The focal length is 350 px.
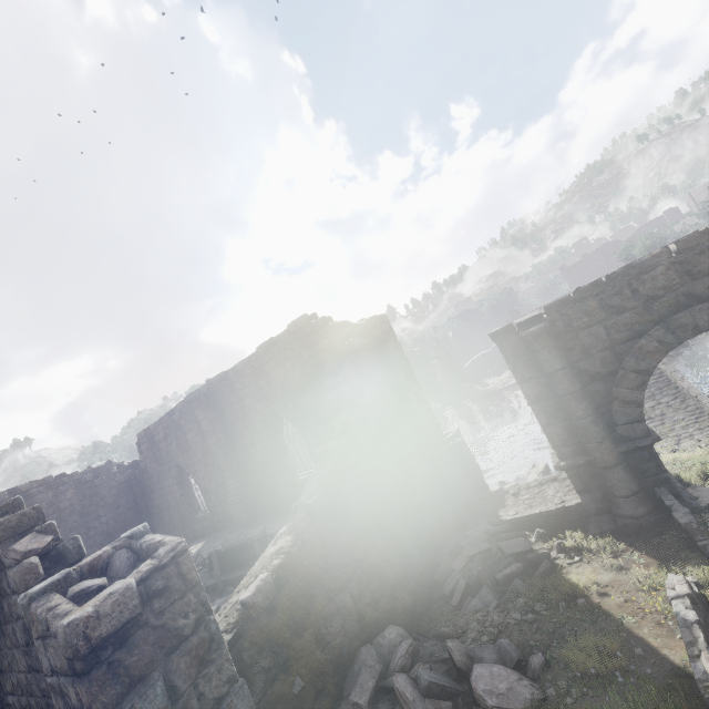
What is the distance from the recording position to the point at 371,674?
571cm

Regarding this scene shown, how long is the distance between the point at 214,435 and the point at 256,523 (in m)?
4.50

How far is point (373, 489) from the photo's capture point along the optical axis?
29.5 ft

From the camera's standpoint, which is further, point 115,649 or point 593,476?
point 593,476

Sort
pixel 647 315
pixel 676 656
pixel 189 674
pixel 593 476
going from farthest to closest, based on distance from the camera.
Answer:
1. pixel 593 476
2. pixel 647 315
3. pixel 676 656
4. pixel 189 674

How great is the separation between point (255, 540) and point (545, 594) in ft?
24.4

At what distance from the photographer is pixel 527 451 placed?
81.4 ft

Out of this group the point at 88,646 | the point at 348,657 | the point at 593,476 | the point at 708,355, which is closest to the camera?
the point at 88,646

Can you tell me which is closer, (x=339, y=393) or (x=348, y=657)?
(x=348, y=657)

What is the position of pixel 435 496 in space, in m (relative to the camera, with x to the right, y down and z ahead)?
(2.58, 4.51, 11.22)

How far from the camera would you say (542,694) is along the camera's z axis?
5059mm

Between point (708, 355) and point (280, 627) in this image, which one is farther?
point (708, 355)

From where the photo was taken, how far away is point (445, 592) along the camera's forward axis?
850cm

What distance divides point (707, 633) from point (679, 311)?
6293 millimetres

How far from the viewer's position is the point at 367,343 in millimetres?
11797

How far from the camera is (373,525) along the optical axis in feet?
27.5

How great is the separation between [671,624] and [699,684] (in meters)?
2.65

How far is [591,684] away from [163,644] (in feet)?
18.8

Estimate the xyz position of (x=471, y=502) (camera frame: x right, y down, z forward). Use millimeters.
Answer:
(4010, 5075, 12164)

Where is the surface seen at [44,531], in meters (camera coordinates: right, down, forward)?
(-5.10, 2.91, 5.84)

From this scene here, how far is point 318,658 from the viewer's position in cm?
580

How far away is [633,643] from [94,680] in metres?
7.06

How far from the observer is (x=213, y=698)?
4.29 m
